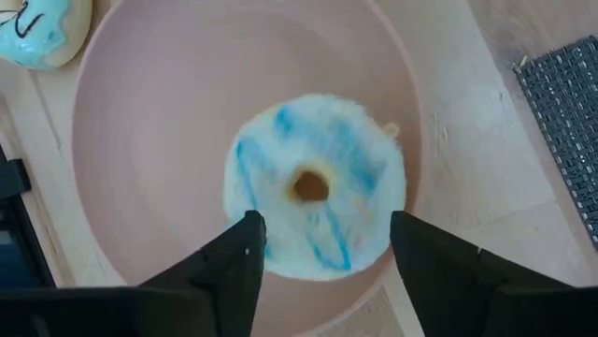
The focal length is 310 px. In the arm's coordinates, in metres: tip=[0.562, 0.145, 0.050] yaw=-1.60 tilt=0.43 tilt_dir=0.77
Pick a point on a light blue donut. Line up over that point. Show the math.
Light blue donut: at (37, 33)
Going straight down, the gripper lands at: (331, 224)
Offset right in the image ~ -0.163 m
Offset up in the image ~ 0.089 m
Image right, in the arm's axes = (cos(yaw), sin(yaw)) = (cos(-1.60), sin(-1.60)) = (-0.029, -1.000)
Image up, in the arm's axes = (-sin(yaw), cos(yaw)) = (1.000, -0.029)
Move = offset right * image right + offset up * image up = -0.163 * (-0.029, -1.000) + 0.089 * (1.000, -0.029) = (0.094, 0.160) m
Goal = tip + move = (0.562, 0.145) + (0.094, 0.160) = (0.656, 0.305) m
Length of the move = sqrt(0.094**2 + 0.160**2) = 0.186 m
Lined up before moving (within 0.02 m)? 0.186 >= 0.02, so no
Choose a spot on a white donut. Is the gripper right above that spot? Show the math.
White donut: at (317, 188)
Going straight down, the gripper lands at: (331, 224)
Offset right in the image ~ -0.005 m
Offset up in the image ~ 0.013 m
Image right, in the arm's axes = (cos(yaw), sin(yaw)) = (cos(-1.60), sin(-1.60)) = (-0.029, -1.000)
Image up, in the arm's axes = (-sin(yaw), cos(yaw)) = (1.000, -0.029)
Move = offset right * image right + offset up * image up = -0.005 * (-0.029, -1.000) + 0.013 * (1.000, -0.029) = (0.013, 0.005) m
Goal = tip + move = (0.562, 0.145) + (0.013, 0.005) = (0.575, 0.150) m
Length of the move = sqrt(0.013**2 + 0.005**2) = 0.014 m
Lined up (within 0.02 m)? 0.014 < 0.02, so yes
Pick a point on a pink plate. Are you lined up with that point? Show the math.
Pink plate: at (141, 168)
Going straight down, the gripper lands at: (331, 224)
Offset right in the image ~ -0.116 m
Offset up in the image ~ 0.017 m
Image right, in the arm's axes = (cos(yaw), sin(yaw)) = (cos(-1.60), sin(-1.60)) = (-0.029, -1.000)
Image up, in the arm's axes = (-sin(yaw), cos(yaw)) = (1.000, -0.029)
Move = offset right * image right + offset up * image up = -0.116 * (-0.029, -1.000) + 0.017 * (1.000, -0.029) = (0.020, 0.116) m
Goal = tip + move = (0.562, 0.145) + (0.020, 0.116) = (0.582, 0.261) m
Length of the move = sqrt(0.020**2 + 0.116**2) = 0.118 m
Lined up (within 0.02 m)? 0.118 >= 0.02, so no
